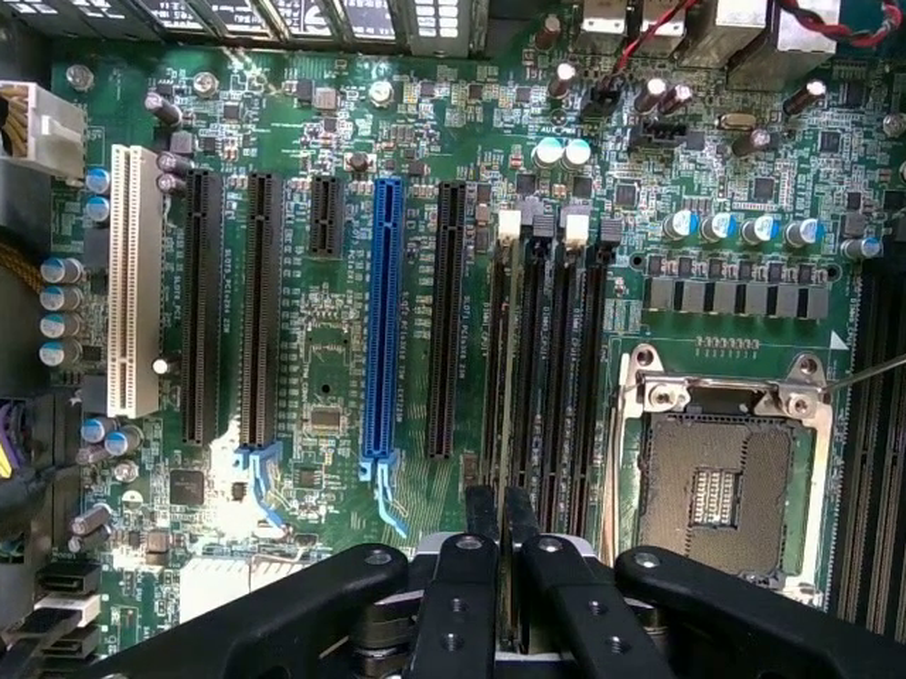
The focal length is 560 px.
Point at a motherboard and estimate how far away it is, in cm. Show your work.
Location: (385, 286)
Edges: (42, 350), (857, 299)
Span in the image = √((857 - 42)² + (350 - 299)²) = 817 px
Actual span ≈ 27.0 cm
Distance from the camera = focal length × actual span / span in the image = 560 × 27.0 / 817 = 18.5 cm
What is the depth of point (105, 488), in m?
0.19
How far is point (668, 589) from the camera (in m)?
0.09
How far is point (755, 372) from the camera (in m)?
0.19
